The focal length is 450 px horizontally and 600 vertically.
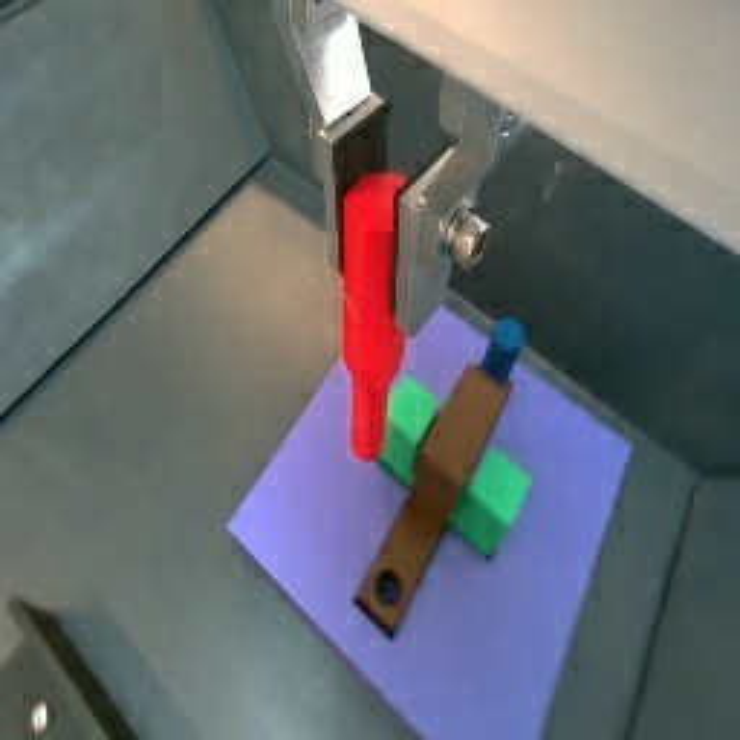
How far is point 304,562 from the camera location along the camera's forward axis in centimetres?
32.2

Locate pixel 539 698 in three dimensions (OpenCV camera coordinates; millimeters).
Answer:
(116, 161, 292)

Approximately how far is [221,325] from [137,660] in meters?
0.239

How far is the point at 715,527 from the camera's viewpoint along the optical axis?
0.370 m

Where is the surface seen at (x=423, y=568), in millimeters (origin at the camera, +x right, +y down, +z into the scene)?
(43, 104, 314)

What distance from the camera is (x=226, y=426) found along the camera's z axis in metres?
0.422

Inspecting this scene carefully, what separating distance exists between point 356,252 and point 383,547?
215 mm

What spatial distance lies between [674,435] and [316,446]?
13.00 inches

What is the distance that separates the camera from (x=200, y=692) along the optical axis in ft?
1.097

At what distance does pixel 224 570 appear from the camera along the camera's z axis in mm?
370

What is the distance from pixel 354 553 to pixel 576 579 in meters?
0.162

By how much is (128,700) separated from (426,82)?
0.455 metres

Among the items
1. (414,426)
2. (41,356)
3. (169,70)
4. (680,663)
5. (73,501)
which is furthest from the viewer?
(169,70)

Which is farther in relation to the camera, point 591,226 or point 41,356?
point 41,356

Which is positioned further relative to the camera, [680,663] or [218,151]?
[218,151]

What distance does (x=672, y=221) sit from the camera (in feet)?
1.101

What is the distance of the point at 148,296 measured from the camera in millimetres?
478

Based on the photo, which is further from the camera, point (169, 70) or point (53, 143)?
point (169, 70)

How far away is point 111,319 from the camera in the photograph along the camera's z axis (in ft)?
1.524

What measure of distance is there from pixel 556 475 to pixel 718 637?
0.134m

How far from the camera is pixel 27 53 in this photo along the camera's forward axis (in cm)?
42.5

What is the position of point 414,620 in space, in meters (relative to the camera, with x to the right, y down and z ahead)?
(0.037, 0.130, 0.310)

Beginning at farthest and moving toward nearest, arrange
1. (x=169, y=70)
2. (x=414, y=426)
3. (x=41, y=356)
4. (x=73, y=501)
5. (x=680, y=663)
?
1. (x=169, y=70)
2. (x=41, y=356)
3. (x=73, y=501)
4. (x=680, y=663)
5. (x=414, y=426)
